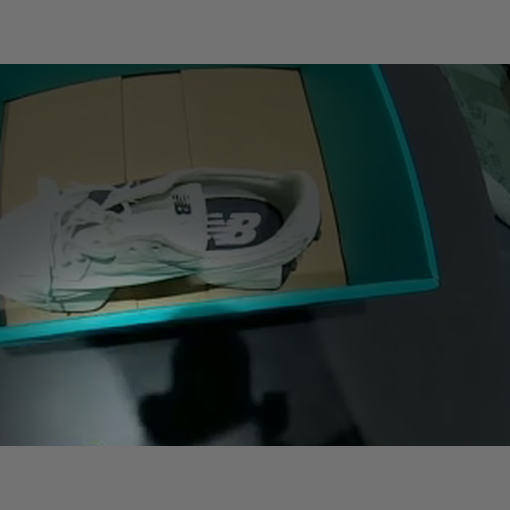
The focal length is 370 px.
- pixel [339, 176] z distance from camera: 14.3 inches.
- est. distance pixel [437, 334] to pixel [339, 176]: 8.5 inches.
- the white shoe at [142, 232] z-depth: 9.7 inches.
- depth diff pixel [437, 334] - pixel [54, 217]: 6.0 inches.
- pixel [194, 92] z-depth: 15.0 inches.
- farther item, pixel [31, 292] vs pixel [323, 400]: Pixel [323, 400].
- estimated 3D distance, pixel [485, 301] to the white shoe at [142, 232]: 16.9 inches.
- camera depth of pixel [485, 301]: 16.6 inches.
